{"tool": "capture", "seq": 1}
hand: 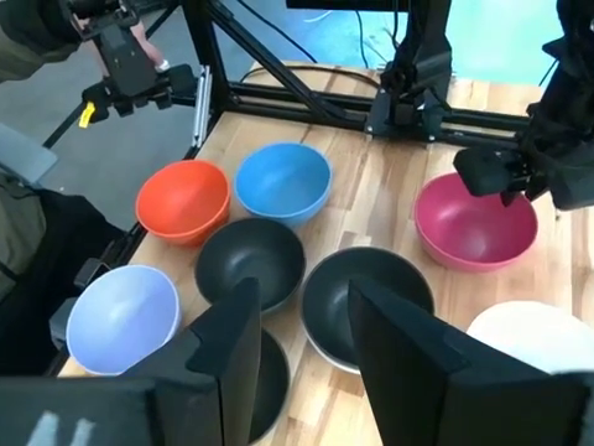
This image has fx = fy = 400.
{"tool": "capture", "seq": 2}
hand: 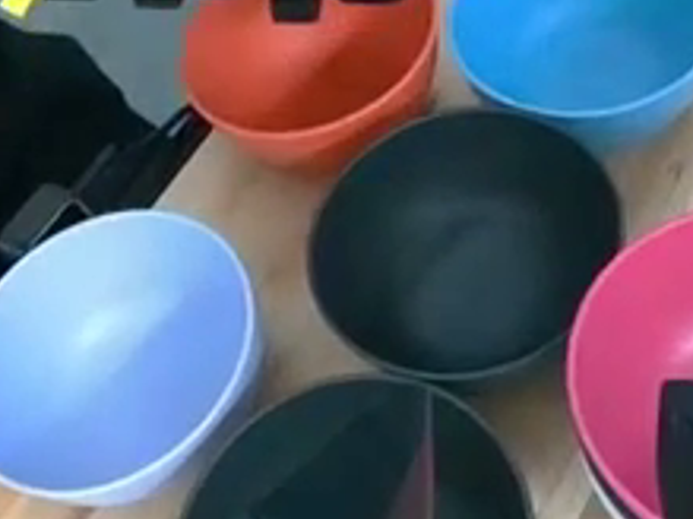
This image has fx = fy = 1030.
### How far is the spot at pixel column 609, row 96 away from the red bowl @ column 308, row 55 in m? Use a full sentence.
The distance from the spot at pixel column 609, row 96 to the red bowl @ column 308, row 55 is 0.185m.

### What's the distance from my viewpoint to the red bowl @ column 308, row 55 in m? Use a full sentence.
Looking through the camera, the red bowl @ column 308, row 55 is about 0.634m away.

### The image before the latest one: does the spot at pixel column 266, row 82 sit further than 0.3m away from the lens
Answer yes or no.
yes

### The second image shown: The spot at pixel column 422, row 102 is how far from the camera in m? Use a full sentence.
Judging by eye, the spot at pixel column 422, row 102 is 0.567m from the camera.

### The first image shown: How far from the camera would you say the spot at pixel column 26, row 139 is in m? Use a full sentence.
In camera coordinates, the spot at pixel column 26, row 139 has a depth of 0.989m.

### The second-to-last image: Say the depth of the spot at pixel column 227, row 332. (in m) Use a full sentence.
The estimated depth of the spot at pixel column 227, row 332 from the camera is 0.071m.

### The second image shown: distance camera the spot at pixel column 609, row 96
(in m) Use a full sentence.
Along the camera's viewing axis, the spot at pixel column 609, row 96 is 0.579m out.

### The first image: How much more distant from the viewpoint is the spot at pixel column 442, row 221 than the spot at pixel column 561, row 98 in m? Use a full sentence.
The additional distance from the camera to the spot at pixel column 442, row 221, beyond the spot at pixel column 561, row 98, is 0.217m.

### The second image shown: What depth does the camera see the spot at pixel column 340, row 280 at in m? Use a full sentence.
The distance from the camera to the spot at pixel column 340, row 280 is 0.504m.

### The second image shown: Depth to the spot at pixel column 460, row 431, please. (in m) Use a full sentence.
The camera sees the spot at pixel column 460, row 431 at a depth of 0.431m.

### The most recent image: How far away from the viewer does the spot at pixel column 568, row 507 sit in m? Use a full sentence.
The spot at pixel column 568, row 507 lies at roughly 0.468m from the camera.

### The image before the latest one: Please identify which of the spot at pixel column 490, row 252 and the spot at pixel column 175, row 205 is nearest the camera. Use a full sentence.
Weighing the spot at pixel column 490, row 252 against the spot at pixel column 175, row 205 for camera distance, the nearer is the spot at pixel column 490, row 252.

